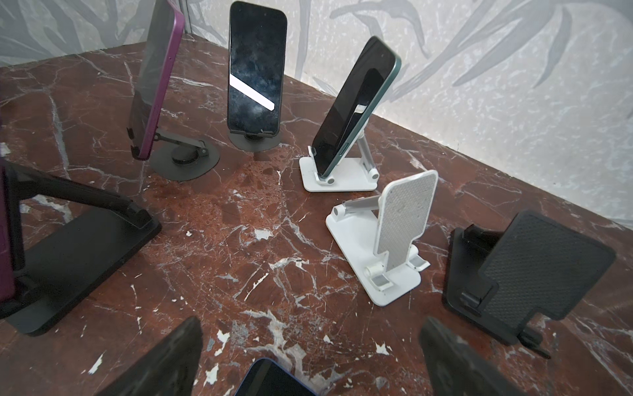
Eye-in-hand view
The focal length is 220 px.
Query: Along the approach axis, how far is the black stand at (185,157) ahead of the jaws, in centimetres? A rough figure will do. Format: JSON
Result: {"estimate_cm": 23}
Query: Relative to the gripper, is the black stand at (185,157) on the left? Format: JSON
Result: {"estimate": true}
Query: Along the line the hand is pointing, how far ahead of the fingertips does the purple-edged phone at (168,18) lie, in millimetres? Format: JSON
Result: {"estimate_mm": 183}
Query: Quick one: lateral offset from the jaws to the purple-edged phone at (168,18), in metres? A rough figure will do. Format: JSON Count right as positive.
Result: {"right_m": -0.13}
